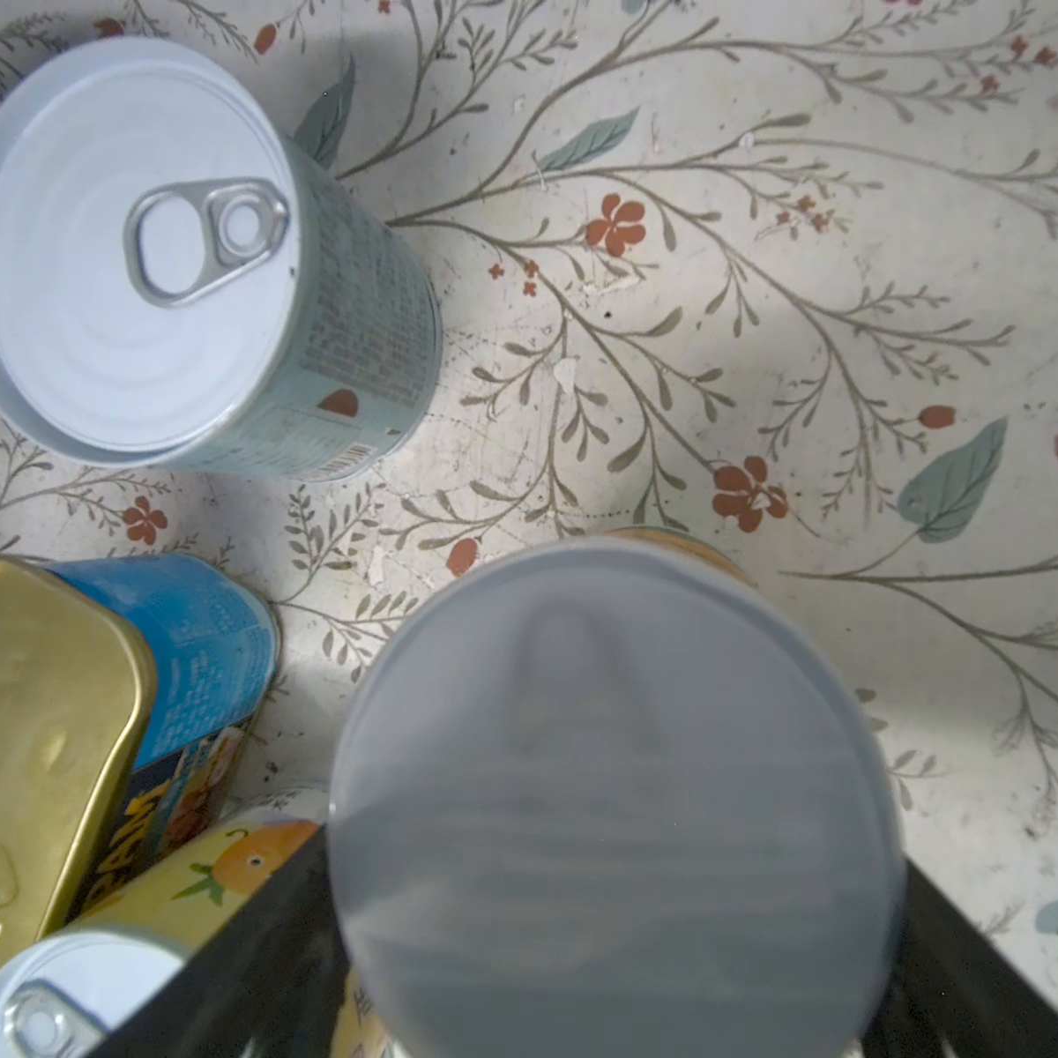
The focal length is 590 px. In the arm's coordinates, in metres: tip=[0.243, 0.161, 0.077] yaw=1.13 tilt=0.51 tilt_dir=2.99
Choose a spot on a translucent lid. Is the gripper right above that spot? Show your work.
Translucent lid: pixel (617, 853)
Going straight down, the gripper lands at: (594, 854)
Offset right in the picture ≈ 0.007 m
Offset up in the picture ≈ 0.013 m
Picture right, in the arm's axes = (cos(yaw), sin(yaw)) = (cos(1.13), sin(1.13)) = (0.427, 0.904)
Picture up, in the arm's axes = (-sin(yaw), cos(yaw)) = (-0.904, 0.427)
Move = offset right · picture right + offset up · picture up = 0.007 · (0.427, 0.904) + 0.013 · (-0.904, 0.427) = (-0.009, 0.012) m
Target = tip + move = (0.243, 0.161) + (-0.009, 0.012) = (0.234, 0.173) m
Distance to move = √((-0.009)² + 0.012²) = 0.015 m
Lined up (within 0.02 m)? 0.015 < 0.02, so yes
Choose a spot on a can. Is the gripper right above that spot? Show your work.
Can: pixel (200, 317)
Going straight down, the gripper lands at: (594, 854)
Offset right in the picture ≈ -0.075 m
Offset up in the picture ≈ 0.086 m
Picture right, in the arm's axes = (cos(yaw), sin(yaw)) = (cos(1.13), sin(1.13)) = (0.427, 0.904)
Picture up, in the arm's axes = (-sin(yaw), cos(yaw)) = (-0.904, 0.427)
Move = offset right · picture right + offset up · picture up = -0.075 · (0.427, 0.904) + 0.086 · (-0.904, 0.427) = (-0.110, -0.031) m
Target = tip + move = (0.243, 0.161) + (-0.110, -0.031) = (0.133, 0.130) m
Distance to move = √((-0.110)² + (-0.031)²) = 0.114 m
Lined up (within 0.02 m)? 0.114 ≥ 0.02, so no
